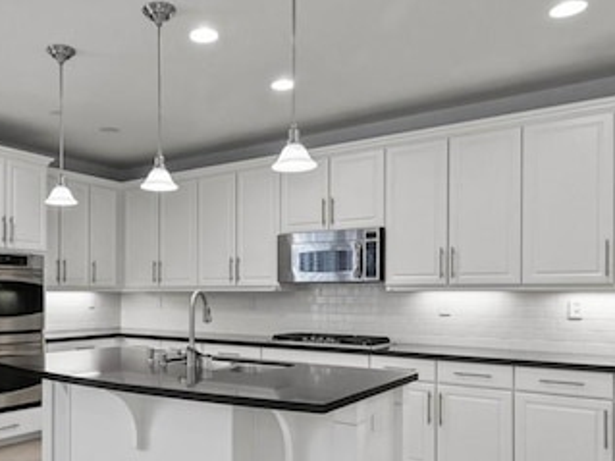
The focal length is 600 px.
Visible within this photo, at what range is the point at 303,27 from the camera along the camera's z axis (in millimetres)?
3315

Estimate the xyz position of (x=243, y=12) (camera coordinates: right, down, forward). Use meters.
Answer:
(-0.34, -1.07, 3.07)

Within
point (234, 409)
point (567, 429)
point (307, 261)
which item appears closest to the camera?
point (234, 409)

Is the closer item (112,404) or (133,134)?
(112,404)

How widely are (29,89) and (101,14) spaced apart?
1.32 m

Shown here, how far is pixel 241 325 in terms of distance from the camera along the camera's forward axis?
5662mm

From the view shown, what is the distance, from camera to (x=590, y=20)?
11.4ft

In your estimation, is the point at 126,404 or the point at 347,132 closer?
the point at 126,404

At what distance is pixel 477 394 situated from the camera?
396 centimetres

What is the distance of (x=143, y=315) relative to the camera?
6188 millimetres

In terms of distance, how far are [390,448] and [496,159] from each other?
2.24 m

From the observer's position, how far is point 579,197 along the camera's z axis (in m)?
4.08

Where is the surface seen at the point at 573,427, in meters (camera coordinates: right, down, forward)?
(1.48, 1.14, 3.70)

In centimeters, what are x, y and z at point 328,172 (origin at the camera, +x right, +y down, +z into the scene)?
(13, -44, 492)

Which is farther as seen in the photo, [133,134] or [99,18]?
[133,134]

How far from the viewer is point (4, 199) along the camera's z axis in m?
4.49

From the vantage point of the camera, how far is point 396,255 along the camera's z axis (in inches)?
182

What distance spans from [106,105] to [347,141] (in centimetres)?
200

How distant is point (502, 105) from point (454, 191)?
2.47 ft

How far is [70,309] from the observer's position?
5.65m

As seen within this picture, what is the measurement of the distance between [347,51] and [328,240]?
1614 mm

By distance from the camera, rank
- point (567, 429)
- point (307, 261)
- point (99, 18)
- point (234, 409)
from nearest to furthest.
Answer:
point (234, 409)
point (99, 18)
point (567, 429)
point (307, 261)

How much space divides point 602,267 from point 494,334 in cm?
90
